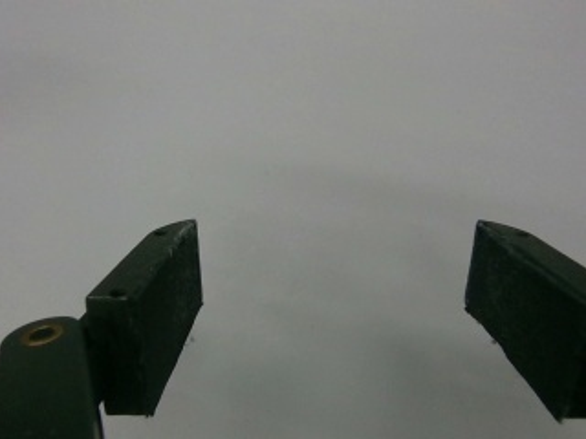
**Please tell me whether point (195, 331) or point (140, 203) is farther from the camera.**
Point (140, 203).

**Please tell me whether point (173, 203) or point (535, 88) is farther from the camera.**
Point (535, 88).

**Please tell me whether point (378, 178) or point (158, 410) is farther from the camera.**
Point (378, 178).

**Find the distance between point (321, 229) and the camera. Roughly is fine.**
145 millimetres.

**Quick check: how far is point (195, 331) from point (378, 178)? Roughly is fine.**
91 millimetres.

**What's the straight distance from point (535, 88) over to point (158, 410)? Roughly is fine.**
217 millimetres.

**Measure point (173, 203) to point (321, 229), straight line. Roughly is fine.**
57 millimetres.

